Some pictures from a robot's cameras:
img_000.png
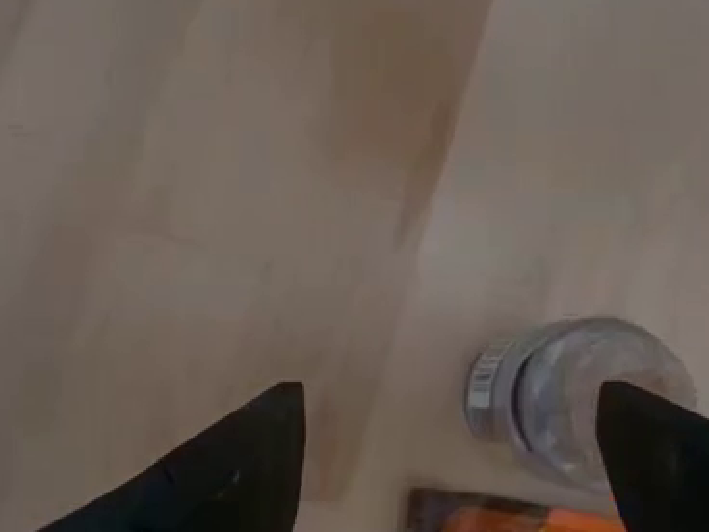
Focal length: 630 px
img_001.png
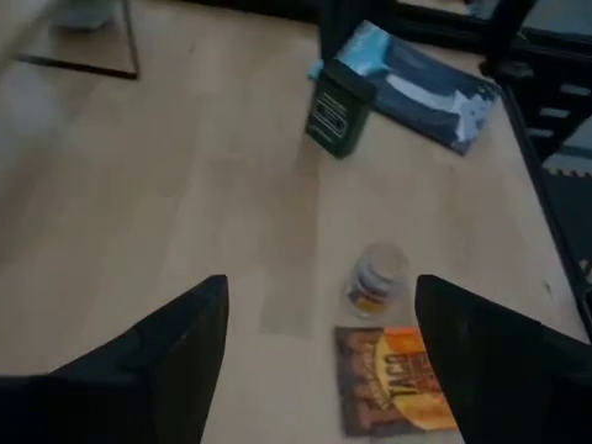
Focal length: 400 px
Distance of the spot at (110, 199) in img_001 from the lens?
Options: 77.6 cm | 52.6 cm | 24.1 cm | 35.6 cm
35.6 cm
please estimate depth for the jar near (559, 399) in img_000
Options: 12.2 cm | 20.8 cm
12.2 cm
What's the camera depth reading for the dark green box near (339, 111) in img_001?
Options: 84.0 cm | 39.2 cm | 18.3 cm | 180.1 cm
39.2 cm
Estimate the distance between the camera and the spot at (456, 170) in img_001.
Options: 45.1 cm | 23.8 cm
45.1 cm
